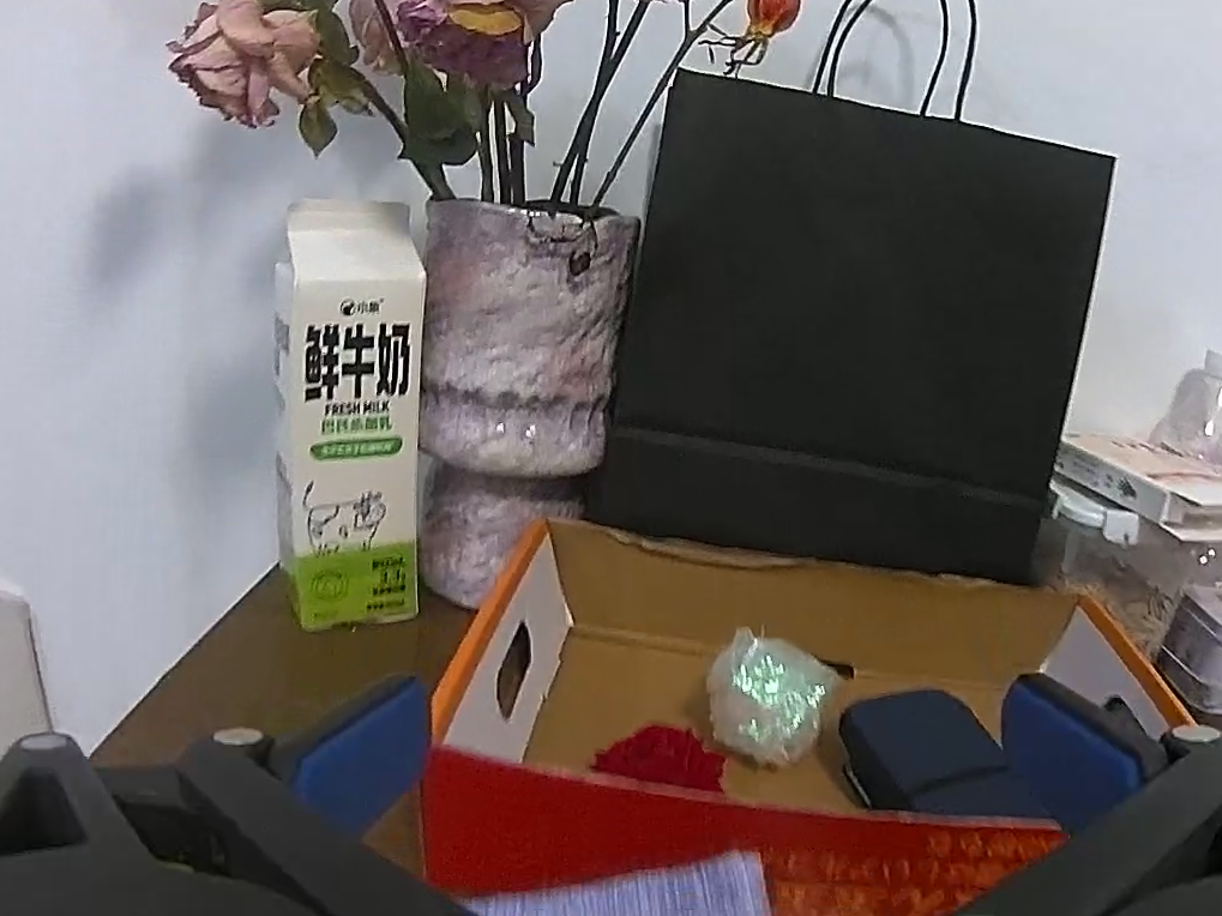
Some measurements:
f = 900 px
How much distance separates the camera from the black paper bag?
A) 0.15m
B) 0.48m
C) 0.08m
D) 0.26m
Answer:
B
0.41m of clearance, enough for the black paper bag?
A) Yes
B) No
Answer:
A
